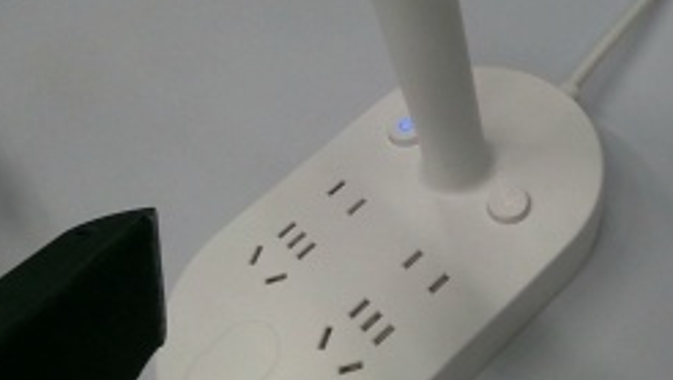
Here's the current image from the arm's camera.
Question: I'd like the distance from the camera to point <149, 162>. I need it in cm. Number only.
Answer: 31.3

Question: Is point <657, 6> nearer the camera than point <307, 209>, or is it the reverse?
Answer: point <307, 209>

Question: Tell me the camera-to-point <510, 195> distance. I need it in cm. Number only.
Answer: 19.9

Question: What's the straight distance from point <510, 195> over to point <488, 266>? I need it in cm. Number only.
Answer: 2.6

